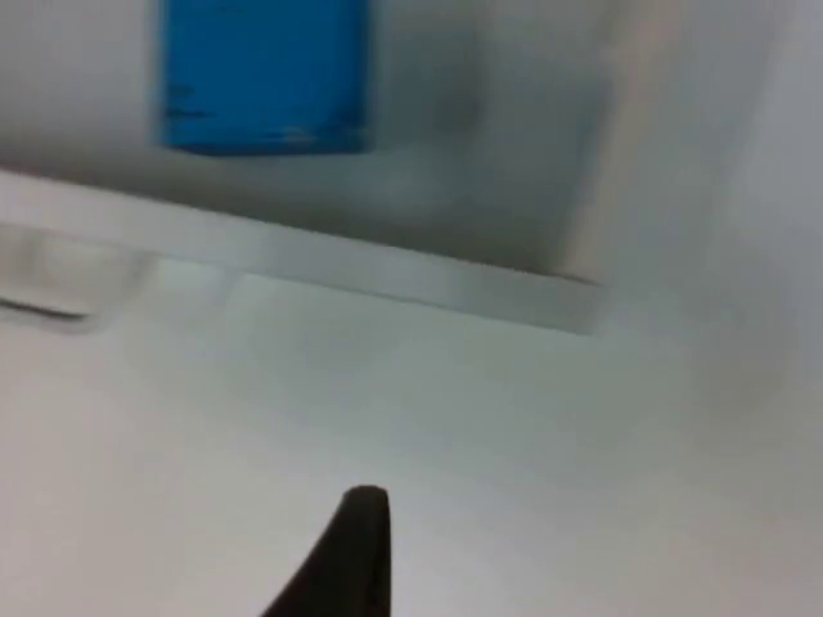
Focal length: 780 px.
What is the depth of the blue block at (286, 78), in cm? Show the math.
Actual size: about 4.9 cm
Opposite edges: (161, 78), (367, 78)
Size in pixels = 367 - 161 = 206 px
Distance = focal length * actual size / size in pixels = 780 * 4.9 / 206 = 18.6 cm
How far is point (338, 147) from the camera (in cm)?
21.8
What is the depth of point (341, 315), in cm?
25.4
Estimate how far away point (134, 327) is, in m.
0.25
